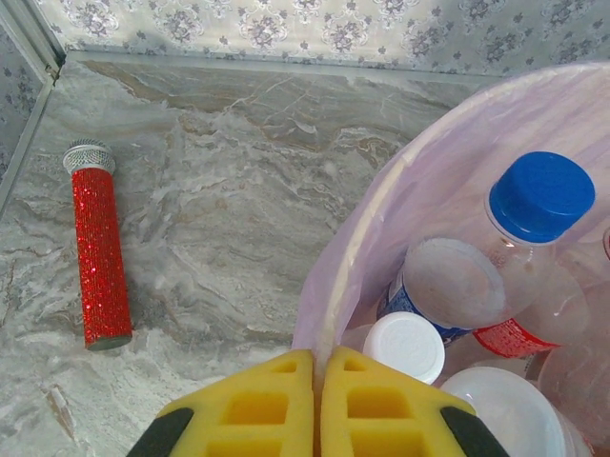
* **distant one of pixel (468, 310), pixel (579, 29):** Pixel (579, 29).
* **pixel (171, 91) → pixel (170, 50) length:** 9.2 cm.
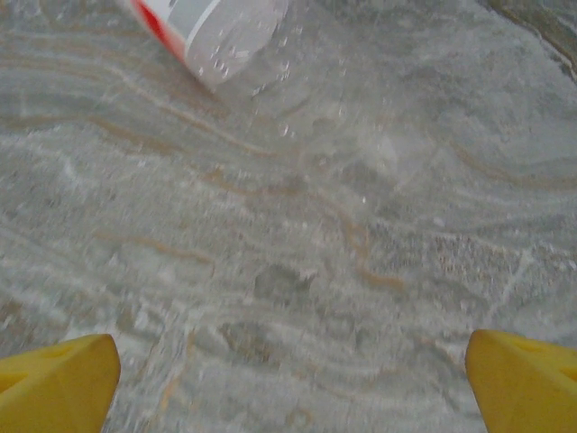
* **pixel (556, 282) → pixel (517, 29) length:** 16.1 cm.
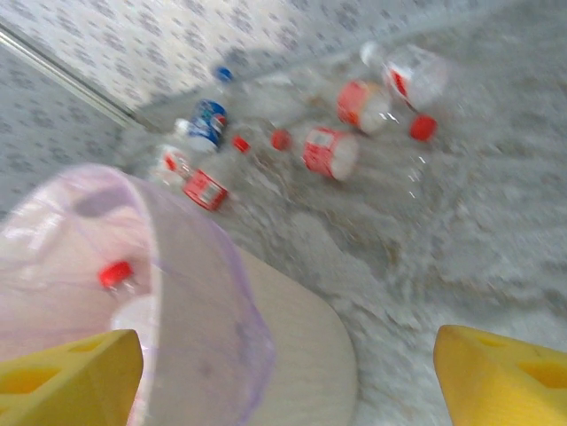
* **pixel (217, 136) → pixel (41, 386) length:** 60.9 cm.
